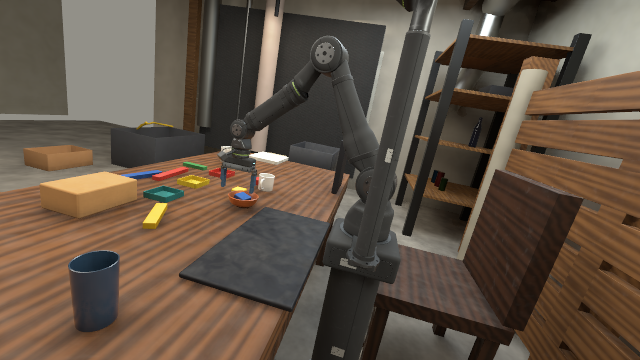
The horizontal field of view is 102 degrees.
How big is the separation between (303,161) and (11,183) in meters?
2.863

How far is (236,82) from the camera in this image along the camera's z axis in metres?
4.375

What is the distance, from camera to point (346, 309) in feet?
2.753

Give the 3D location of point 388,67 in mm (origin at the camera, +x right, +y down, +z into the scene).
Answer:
(1072, -1761, 4108)

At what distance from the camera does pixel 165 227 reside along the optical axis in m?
0.811

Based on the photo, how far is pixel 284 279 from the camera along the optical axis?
649 mm

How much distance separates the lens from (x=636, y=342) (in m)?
1.048

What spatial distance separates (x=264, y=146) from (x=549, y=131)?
356.2cm

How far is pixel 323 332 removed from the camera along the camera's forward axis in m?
0.905

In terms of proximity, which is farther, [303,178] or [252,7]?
[252,7]

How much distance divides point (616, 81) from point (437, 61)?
8.044ft

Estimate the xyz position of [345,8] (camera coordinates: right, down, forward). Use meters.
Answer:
(0.394, -2.650, 4.055)

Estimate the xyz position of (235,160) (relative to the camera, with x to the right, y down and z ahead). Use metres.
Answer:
(-0.315, -0.073, 0.978)

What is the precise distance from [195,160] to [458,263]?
1.705 m

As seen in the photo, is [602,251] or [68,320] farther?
[602,251]

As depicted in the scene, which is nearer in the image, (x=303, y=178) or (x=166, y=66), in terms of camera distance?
(x=303, y=178)

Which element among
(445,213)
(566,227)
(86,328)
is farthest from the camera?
(445,213)

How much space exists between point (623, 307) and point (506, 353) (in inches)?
28.50

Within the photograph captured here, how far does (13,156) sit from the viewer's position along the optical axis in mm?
3260

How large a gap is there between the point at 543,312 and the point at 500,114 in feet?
9.672

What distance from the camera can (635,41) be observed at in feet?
6.647

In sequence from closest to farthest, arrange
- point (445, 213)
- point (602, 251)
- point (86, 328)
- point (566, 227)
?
point (86, 328) → point (566, 227) → point (602, 251) → point (445, 213)

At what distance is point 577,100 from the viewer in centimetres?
165.5
